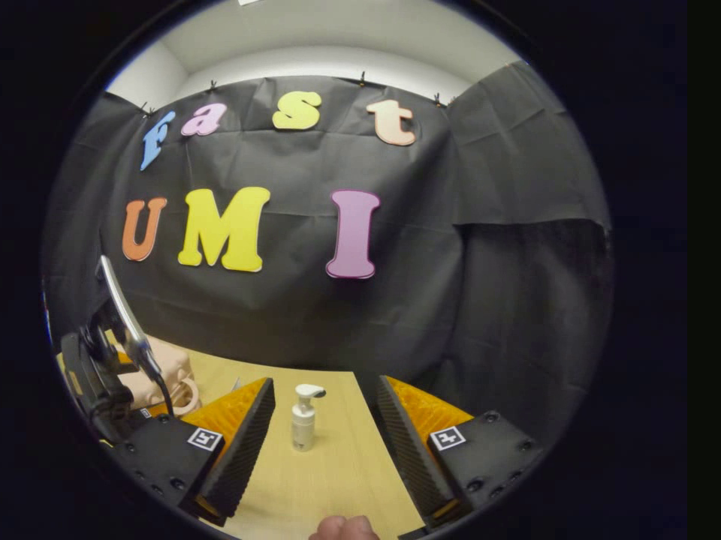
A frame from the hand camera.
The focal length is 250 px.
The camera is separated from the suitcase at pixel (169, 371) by 344mm.
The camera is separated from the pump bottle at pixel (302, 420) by 329mm.
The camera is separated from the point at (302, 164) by 736mm.
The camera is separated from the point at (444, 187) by 899mm.
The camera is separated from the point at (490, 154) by 772mm.
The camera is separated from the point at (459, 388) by 800mm.
